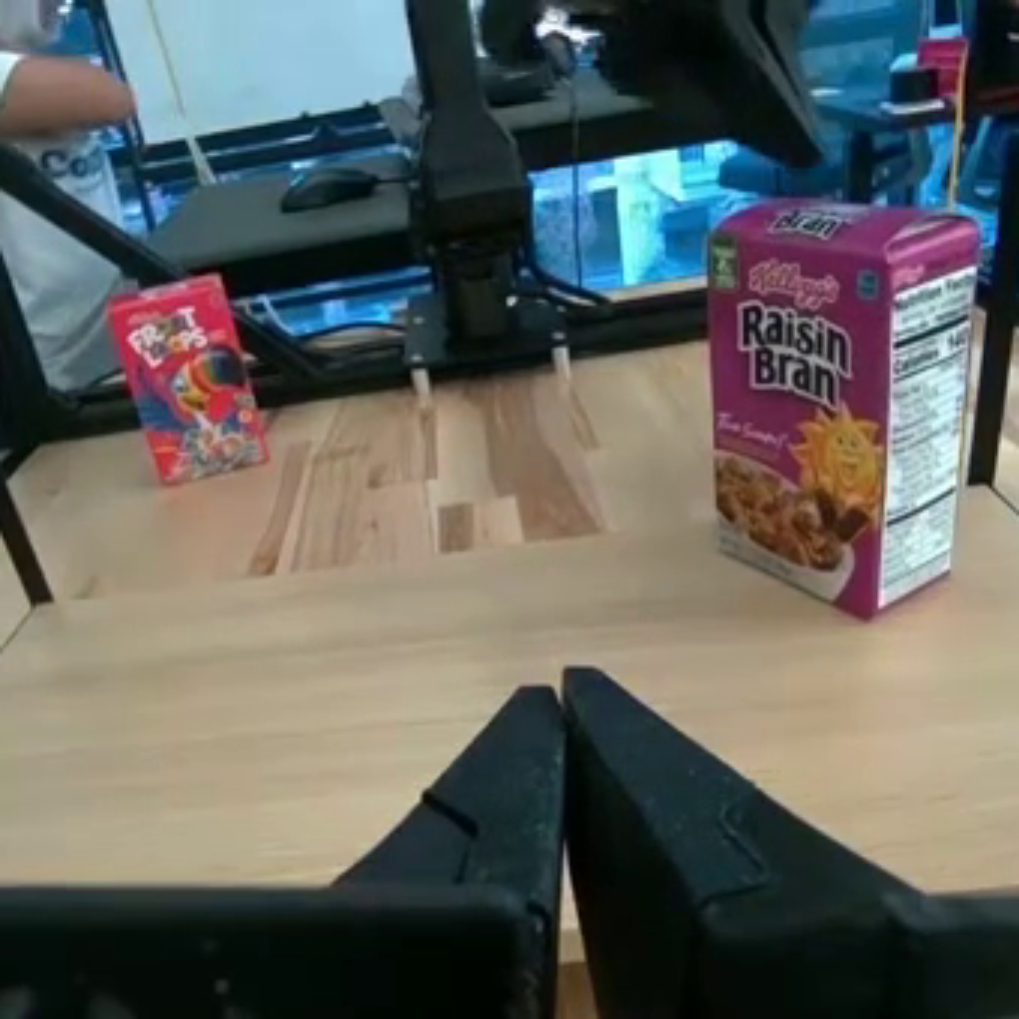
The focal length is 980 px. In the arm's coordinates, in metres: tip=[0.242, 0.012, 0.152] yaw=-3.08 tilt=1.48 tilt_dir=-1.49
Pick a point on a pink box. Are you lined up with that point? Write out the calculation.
Pink box: at (840, 397)
Where the gripper would land if it went straight down: below the image
Gap right in the image ≈ 0.100 m
Gap up in the image ≈ 0.205 m
Image right, in the arm's axes = (cos(yaw), sin(yaw)) = (cos(-3.08), sin(-3.08)) = (-0.998, -0.062)
Image up, in the arm's axes = (-sin(yaw), cos(yaw)) = (0.062, -0.998)
Move = gap right × image right + gap up × image up = 0.100 × (-0.998, -0.062) + 0.205 × (0.062, -0.998) = (-0.087, -0.211) m
Goal = tip + move = (0.242, 0.012) + (-0.087, -0.211) = (0.155, -0.199) m
Distance to move = √((-0.087)² + (-0.211)²) = 0.228 m
Lined up (within 0.02 m)? 0.228 ≥ 0.02, so no
